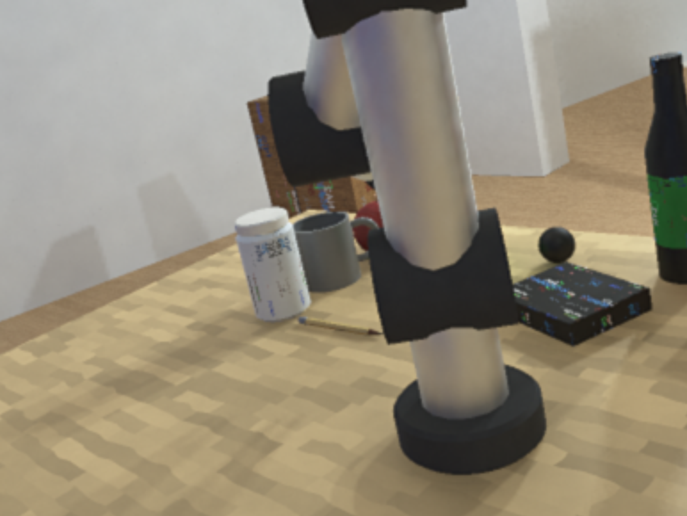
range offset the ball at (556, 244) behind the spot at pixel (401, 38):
44.3 centimeters
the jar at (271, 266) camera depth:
96.7 centimeters
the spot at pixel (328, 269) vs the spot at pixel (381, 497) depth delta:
40.8 centimeters
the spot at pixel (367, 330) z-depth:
90.4 centimeters
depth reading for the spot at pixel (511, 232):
112.0 centimeters
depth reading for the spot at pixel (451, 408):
64.8 centimeters
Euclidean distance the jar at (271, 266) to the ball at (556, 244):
32.8 centimeters
